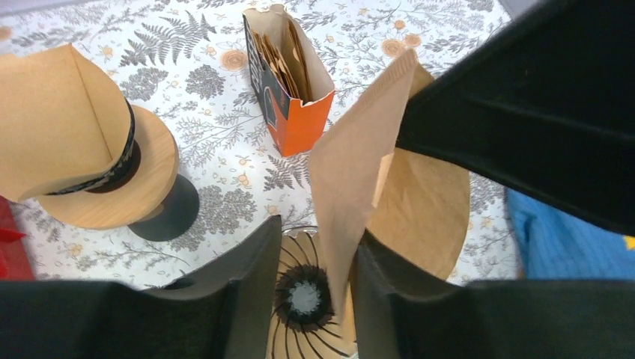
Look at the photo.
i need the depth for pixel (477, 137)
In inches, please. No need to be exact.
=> It's 4 inches away.
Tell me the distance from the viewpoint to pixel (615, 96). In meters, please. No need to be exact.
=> Estimated at 0.07 meters.
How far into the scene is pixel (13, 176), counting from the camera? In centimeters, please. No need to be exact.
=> That's 21 centimeters.
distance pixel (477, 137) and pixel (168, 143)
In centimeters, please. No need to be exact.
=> Just about 27 centimeters.
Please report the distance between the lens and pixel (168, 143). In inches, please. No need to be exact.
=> Estimated at 12 inches.
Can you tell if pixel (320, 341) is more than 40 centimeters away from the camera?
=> nope
